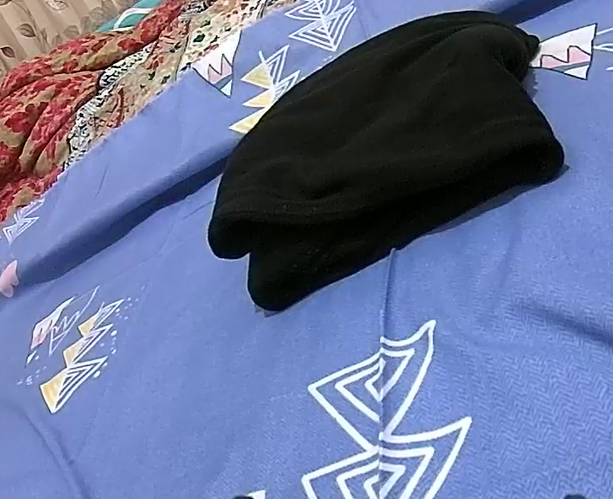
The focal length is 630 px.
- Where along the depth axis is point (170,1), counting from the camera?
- About 1210 millimetres
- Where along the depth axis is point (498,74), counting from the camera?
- About 347 millimetres
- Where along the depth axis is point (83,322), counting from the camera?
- About 598 millimetres
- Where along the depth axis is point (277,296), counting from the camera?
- About 401 millimetres
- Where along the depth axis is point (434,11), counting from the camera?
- About 561 millimetres
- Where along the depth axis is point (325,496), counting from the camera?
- About 255 millimetres
